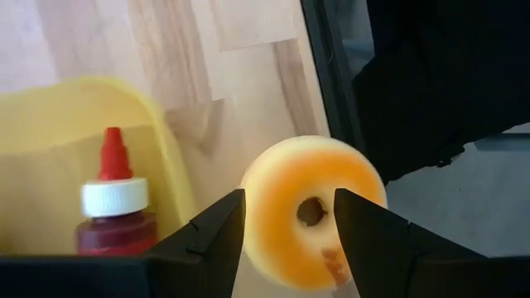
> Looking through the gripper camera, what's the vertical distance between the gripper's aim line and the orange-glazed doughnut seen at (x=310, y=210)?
2.0 cm down
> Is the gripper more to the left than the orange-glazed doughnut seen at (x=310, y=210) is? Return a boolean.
True
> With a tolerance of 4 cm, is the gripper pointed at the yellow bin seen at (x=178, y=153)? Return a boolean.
False
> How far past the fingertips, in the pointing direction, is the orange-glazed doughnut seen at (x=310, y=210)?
2.2 cm
